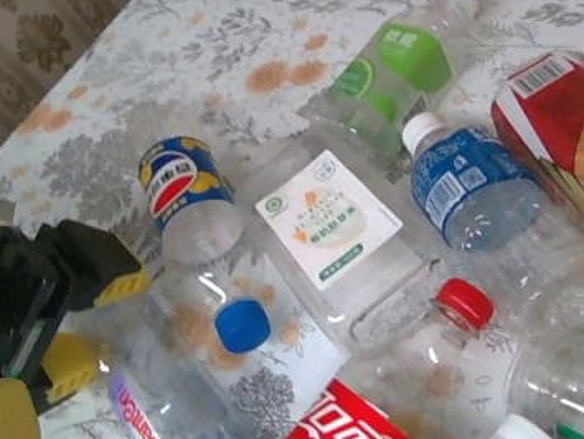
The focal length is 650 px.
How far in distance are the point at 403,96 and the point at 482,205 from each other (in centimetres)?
12.2

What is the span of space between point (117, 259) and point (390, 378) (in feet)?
0.58

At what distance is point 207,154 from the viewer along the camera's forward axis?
0.48 meters

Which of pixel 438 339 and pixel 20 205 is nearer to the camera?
pixel 438 339

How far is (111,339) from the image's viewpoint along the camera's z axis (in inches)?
18.15

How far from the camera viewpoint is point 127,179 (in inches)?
22.64

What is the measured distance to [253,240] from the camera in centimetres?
47.5

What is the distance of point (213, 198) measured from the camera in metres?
0.44

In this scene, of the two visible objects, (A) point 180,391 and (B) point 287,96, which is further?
(B) point 287,96

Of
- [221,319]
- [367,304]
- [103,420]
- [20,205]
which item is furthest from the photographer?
[20,205]

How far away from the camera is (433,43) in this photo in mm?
436

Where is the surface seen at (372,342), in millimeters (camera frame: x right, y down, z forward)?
(44, 67, 358)

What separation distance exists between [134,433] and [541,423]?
241mm

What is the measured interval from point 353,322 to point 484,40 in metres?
0.27

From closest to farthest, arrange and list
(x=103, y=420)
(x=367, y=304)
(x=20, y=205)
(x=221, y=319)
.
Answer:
(x=367, y=304) → (x=221, y=319) → (x=103, y=420) → (x=20, y=205)

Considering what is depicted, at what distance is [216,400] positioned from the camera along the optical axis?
0.41 m

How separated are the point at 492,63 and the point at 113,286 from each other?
0.31m

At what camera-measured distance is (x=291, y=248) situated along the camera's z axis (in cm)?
38.6

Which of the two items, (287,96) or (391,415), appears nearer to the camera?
(391,415)

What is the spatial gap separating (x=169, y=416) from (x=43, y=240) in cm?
12.7

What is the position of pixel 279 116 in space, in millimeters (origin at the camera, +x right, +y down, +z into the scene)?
(-10, -87, 540)

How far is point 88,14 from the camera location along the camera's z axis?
80.2 centimetres

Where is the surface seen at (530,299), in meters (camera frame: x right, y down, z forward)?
(0.114, 0.038, 0.304)
